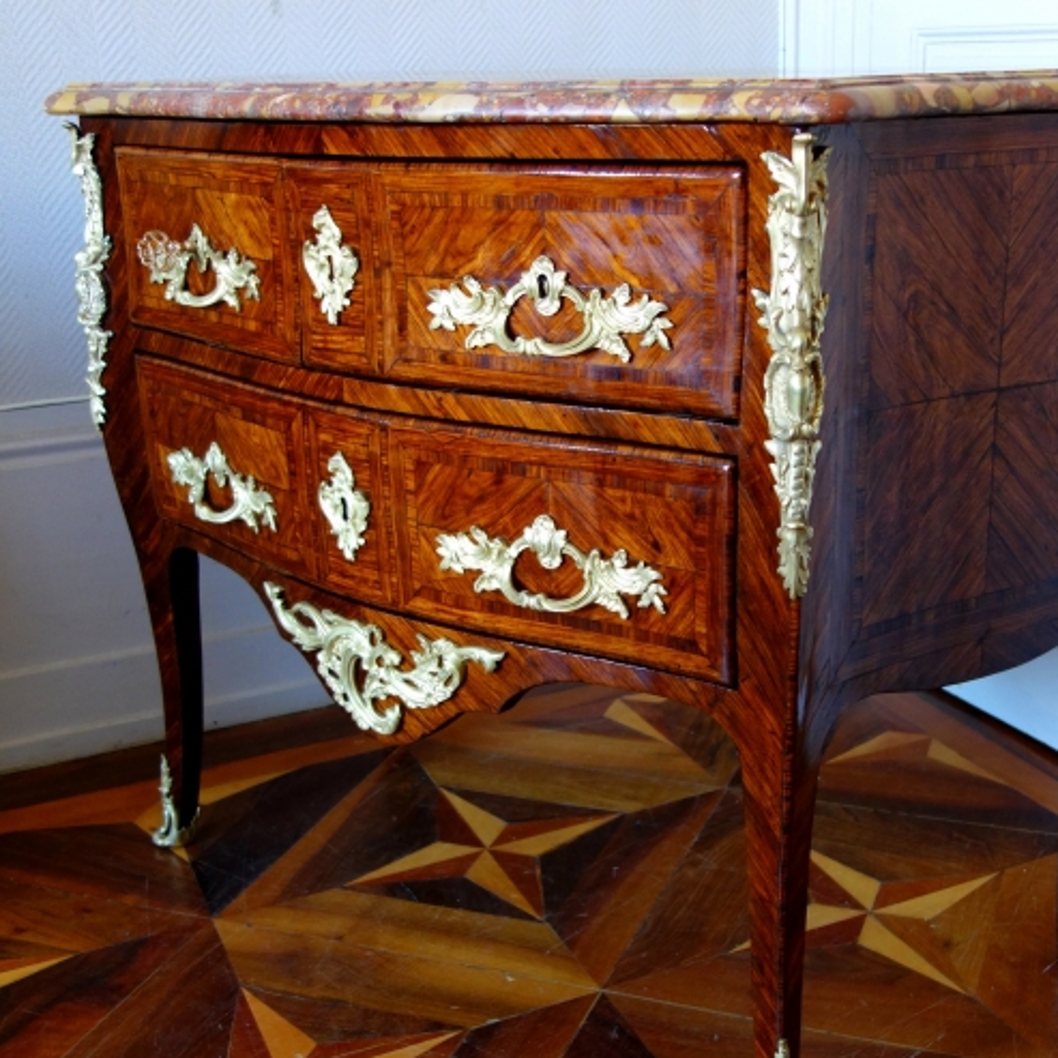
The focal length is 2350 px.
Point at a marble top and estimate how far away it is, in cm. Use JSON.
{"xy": [647, 101], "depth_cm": 179.0}
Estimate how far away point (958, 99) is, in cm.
182.7
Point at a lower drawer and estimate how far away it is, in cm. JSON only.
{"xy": [460, 520], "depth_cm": 204.3}
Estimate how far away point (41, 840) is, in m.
2.662
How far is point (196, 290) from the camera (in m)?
2.236
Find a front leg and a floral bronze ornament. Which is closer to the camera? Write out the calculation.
Front leg: pixel (777, 932), depth ≈ 198.9 cm
Floral bronze ornament: pixel (795, 344), depth ≈ 178.5 cm
Depths: 178.5 < 198.9
Closer to the camera: floral bronze ornament
